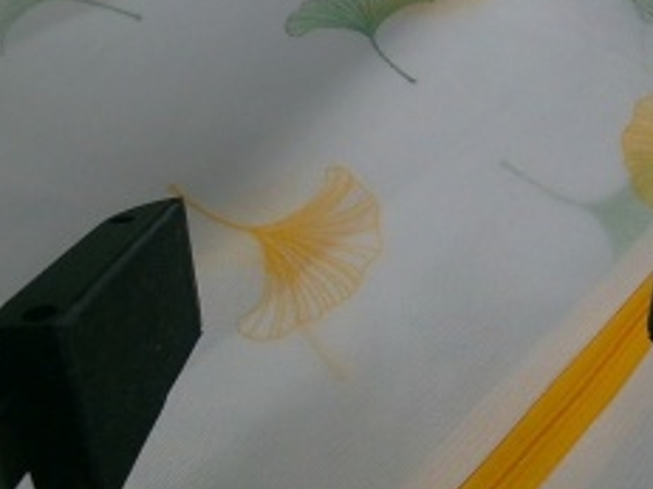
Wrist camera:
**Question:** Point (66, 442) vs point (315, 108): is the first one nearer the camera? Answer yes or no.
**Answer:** yes

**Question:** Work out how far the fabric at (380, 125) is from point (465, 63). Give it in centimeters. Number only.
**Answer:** 4.3

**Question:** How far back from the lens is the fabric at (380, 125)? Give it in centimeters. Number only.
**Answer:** 19.2

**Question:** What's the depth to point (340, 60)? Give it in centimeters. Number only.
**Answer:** 21.0

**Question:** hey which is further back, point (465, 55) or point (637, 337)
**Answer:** point (465, 55)

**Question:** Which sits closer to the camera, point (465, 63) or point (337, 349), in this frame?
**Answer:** point (337, 349)

